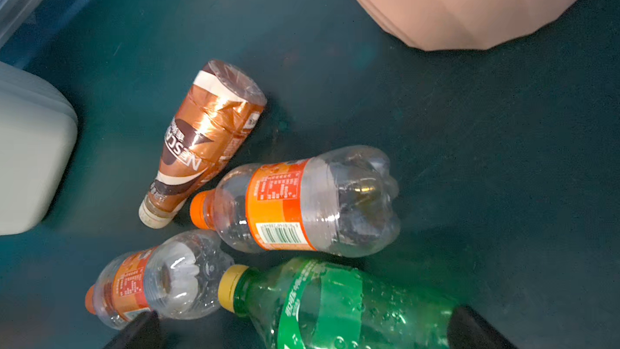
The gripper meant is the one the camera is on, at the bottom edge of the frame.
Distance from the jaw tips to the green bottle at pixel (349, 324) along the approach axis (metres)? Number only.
0.037
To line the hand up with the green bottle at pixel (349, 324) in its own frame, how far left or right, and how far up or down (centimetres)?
right 3.1; down 5.1
